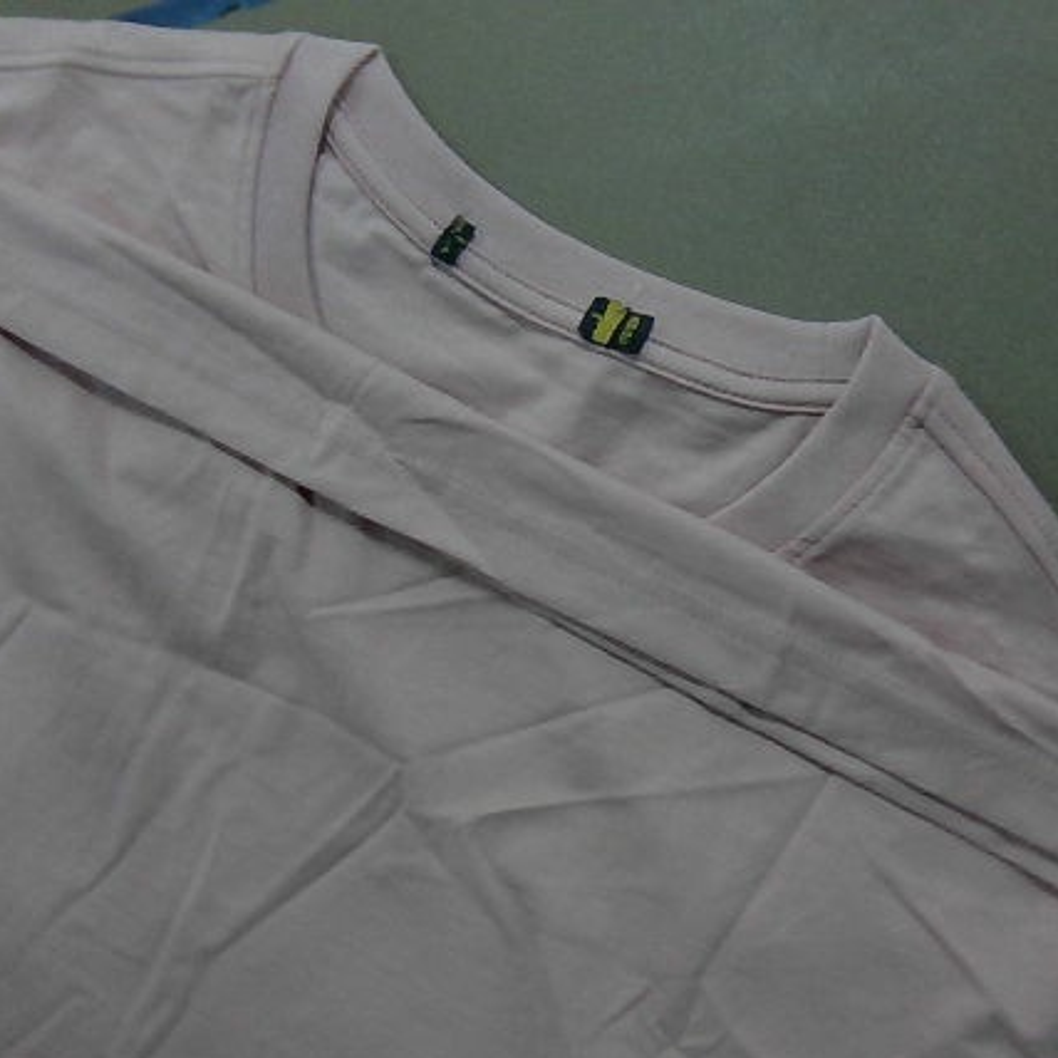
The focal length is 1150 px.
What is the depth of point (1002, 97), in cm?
28.4
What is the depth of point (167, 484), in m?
0.309
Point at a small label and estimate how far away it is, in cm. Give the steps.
Position in the image: (610, 323)
Edges: (586, 314), (645, 340)
Apparent size = √((645 − 586)² + (340 − 314)²) = 64 px
Physical size ≈ 1.7 cm
Depth = focal length × physical size / apparent size = 1150 × 1.7 / 64 = 30.5 cm
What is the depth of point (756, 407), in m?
0.288
